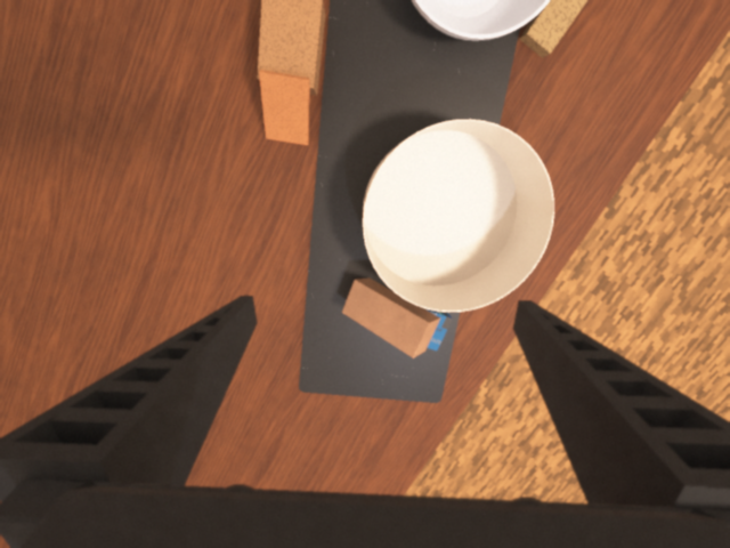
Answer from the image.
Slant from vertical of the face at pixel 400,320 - 54 deg
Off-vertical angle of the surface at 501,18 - 40 deg
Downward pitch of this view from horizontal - 73 deg
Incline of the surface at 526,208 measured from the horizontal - 87 deg
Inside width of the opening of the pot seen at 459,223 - 21 cm
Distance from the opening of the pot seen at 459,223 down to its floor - 9 cm
